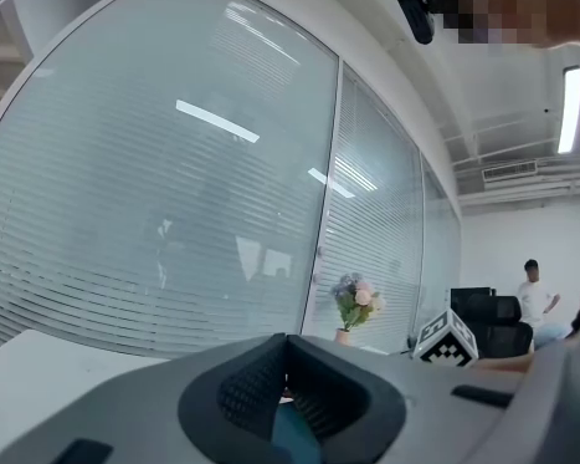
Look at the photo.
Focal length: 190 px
A string stretched from the point at (411, 306) to the point at (417, 239) would measure 52.0 centimetres.
As for the point at (417, 239) and the point at (204, 224), the farther away is the point at (417, 239).
The point at (411, 93) appears at a camera distance of 191.3 centimetres.
